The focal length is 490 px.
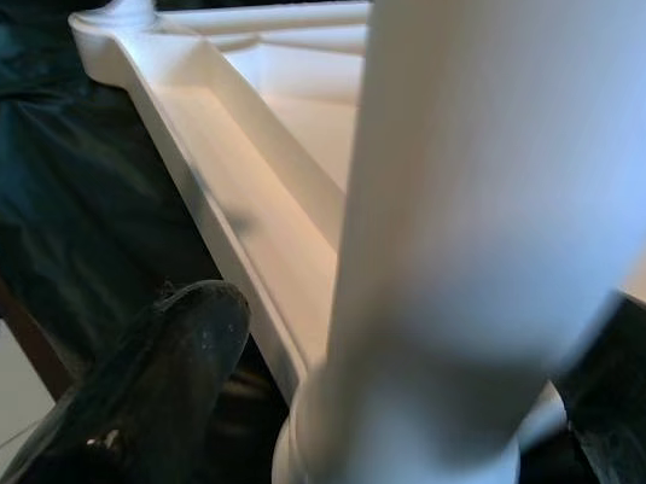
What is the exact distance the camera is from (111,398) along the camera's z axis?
0.062 m

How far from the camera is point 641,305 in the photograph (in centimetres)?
6.6

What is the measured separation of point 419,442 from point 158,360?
3.7 centimetres

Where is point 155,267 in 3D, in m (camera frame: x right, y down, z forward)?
(-0.067, 0.010, 0.198)

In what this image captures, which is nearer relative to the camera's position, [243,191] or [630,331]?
[630,331]

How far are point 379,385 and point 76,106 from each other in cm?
30.3

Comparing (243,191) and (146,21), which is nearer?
(243,191)

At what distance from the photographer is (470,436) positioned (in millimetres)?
65

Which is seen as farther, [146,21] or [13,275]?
[146,21]

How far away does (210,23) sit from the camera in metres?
0.328

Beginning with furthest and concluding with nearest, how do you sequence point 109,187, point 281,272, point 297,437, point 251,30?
point 251,30
point 109,187
point 281,272
point 297,437

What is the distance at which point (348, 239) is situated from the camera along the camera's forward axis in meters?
0.059

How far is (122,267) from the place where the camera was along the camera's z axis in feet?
0.649

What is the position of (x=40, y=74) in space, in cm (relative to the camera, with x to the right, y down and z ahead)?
(-18.8, -11.2, 33.6)

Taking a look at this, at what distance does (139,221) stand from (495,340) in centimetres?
19.5

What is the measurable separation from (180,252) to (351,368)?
0.155 metres

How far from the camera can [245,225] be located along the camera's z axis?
7.55 inches

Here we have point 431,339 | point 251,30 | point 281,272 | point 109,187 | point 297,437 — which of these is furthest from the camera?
point 251,30

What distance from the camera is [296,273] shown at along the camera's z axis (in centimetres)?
16.9

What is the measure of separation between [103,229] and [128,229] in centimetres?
1.1

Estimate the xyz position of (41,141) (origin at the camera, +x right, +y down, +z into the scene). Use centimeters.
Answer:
(-14.9, -5.3, 26.8)

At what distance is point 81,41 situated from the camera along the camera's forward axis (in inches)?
11.72
